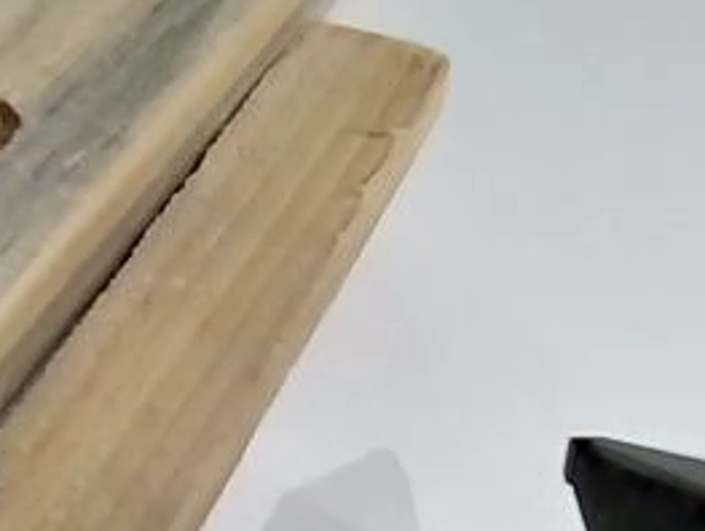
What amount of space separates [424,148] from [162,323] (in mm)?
70

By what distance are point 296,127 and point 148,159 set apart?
0.027m

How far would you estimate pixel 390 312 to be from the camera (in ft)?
0.471

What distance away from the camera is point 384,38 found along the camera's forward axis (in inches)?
6.14

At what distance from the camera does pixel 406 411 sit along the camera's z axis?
0.439 ft

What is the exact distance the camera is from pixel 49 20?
0.133 m

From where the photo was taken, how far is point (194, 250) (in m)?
0.124

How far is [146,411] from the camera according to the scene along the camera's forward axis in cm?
10.8

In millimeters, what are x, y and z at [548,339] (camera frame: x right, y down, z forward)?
(35, 13, 147)

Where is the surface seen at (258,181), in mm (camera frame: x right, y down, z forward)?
(-15, -13, 133)

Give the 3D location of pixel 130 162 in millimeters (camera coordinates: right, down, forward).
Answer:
(-33, -15, 124)

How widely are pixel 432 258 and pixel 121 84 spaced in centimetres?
6.0

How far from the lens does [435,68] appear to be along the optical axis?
154mm

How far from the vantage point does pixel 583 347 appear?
0.147 meters

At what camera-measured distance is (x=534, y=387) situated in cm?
14.1

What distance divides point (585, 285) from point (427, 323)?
1.26 inches
